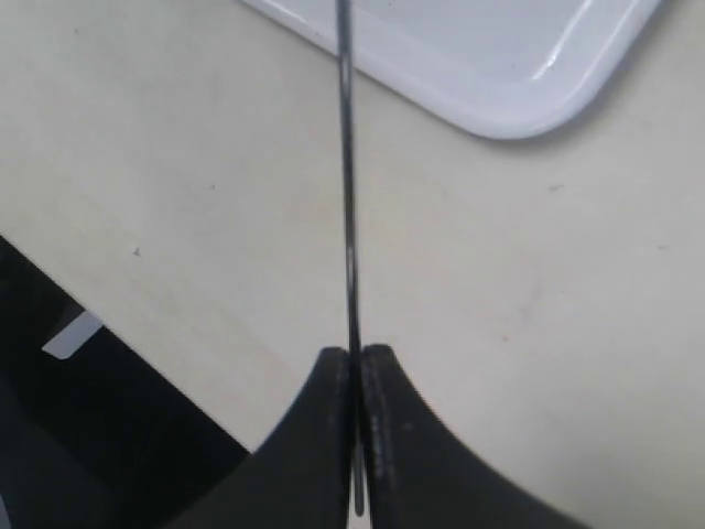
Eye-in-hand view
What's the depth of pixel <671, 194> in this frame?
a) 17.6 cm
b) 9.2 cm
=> a)
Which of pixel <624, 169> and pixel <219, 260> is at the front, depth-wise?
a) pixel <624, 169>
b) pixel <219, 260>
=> a)
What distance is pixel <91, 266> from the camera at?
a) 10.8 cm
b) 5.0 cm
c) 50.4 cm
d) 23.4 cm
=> d)
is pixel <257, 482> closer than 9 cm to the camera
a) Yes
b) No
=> a)
